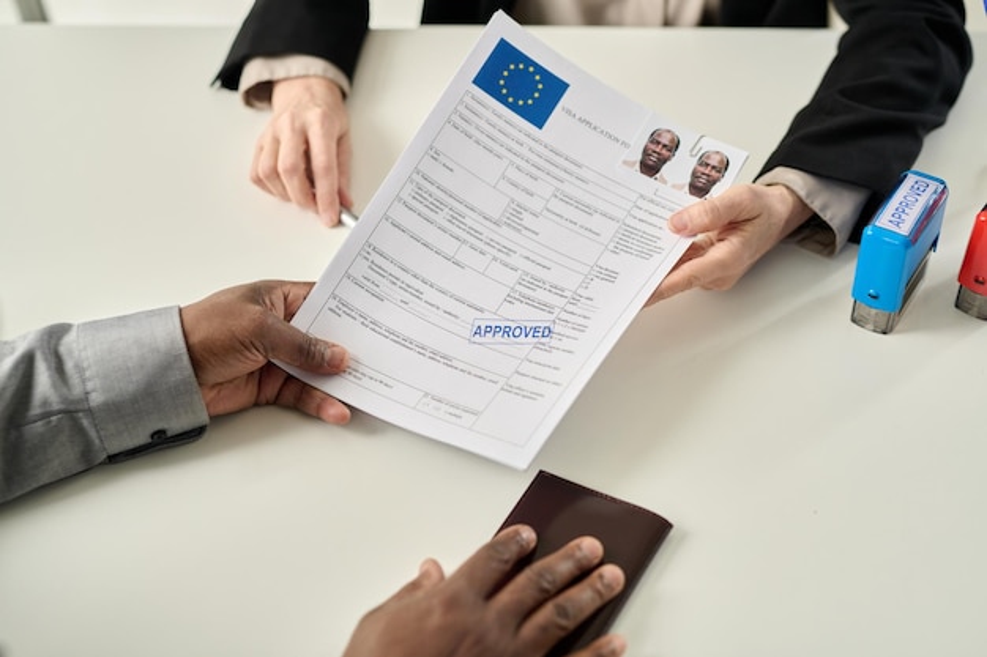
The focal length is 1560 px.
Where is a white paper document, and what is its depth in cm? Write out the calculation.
Position in the image: (506, 249)
Edges: (387, 419), (617, 95)
Size in the image = √((617 - 387)² + (419 - 95)²) = 397 px
True size ≈ 28.0 cm
Distance = focal length · true size / size in the image = 1560 · 28.0 / 397 = 110.0 cm
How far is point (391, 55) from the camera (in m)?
1.40
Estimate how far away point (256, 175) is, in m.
1.26
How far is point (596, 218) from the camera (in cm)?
111.7
